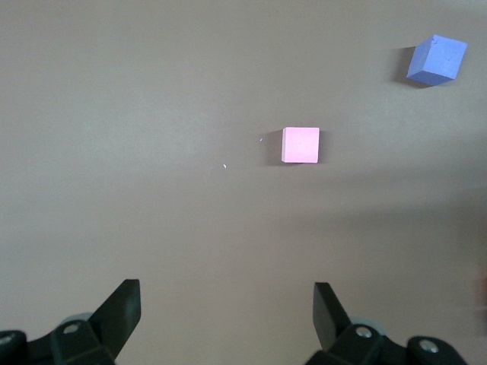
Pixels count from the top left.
* **forward end effector travel left to the pink block (cm):** 37.5
* **Hand cam up/down from the gripper axis for the pink block:** up
* **hand lateral shift for the pink block (cm):** right by 10.7
